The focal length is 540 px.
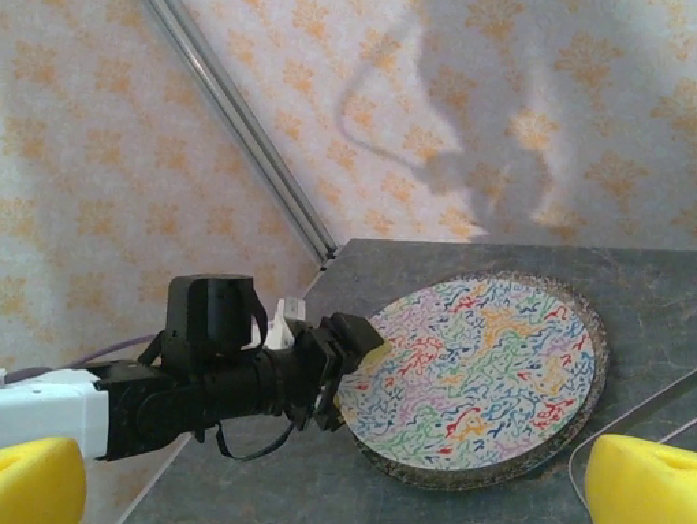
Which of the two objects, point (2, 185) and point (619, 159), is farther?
point (2, 185)

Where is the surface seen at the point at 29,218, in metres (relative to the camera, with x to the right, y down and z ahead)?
(-0.384, -0.053, 0.628)

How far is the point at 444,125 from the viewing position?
620 mm

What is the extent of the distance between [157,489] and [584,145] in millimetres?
636

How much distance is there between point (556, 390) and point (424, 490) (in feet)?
0.491

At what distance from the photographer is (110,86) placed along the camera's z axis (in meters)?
0.685

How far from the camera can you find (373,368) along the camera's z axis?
1.908 ft

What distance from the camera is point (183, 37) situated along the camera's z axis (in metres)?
0.730

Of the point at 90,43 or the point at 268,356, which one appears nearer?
the point at 268,356

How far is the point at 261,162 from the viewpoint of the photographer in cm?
83.4

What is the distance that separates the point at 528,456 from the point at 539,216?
300mm

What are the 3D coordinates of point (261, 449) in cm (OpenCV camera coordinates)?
(-10.3, 22.1, 62.7)

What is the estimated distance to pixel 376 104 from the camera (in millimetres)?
658

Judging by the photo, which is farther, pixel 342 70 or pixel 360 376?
pixel 342 70

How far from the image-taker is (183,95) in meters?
0.755

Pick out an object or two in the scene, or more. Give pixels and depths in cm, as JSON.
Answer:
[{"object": "large multicolour-speckled plate", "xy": [479, 368], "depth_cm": 53.1}]

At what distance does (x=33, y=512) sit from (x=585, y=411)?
1.478 ft

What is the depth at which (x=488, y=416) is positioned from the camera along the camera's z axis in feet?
1.588
